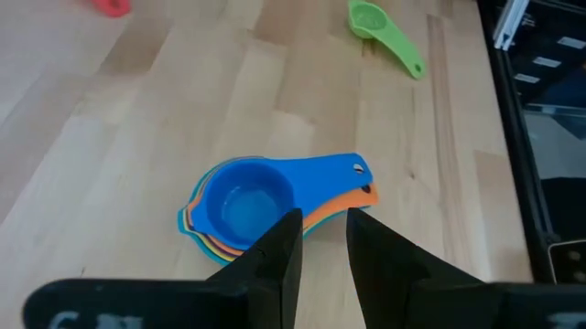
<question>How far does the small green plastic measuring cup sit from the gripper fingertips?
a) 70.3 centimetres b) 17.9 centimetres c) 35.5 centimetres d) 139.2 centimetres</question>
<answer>c</answer>
